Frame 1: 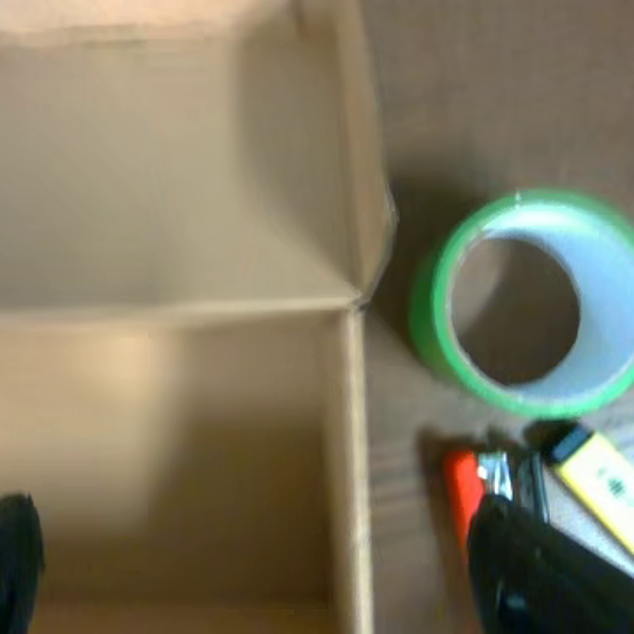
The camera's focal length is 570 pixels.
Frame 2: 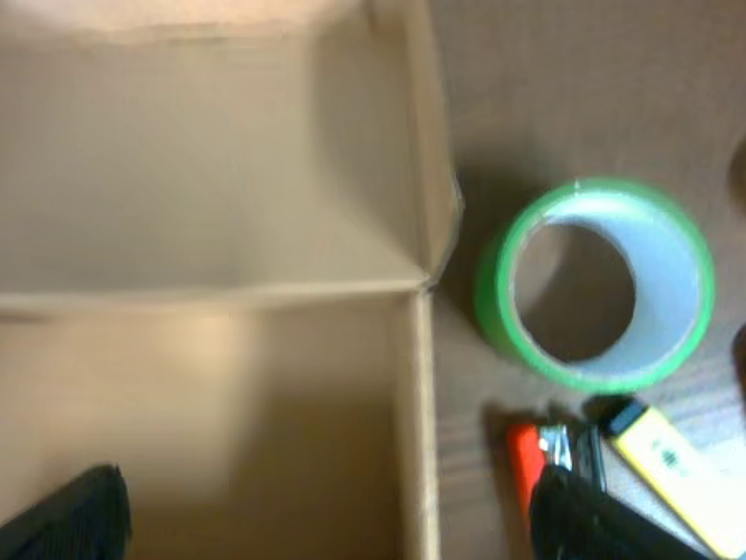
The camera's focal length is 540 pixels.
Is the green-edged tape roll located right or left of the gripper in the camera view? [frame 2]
right
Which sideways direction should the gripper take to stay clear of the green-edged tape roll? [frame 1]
left
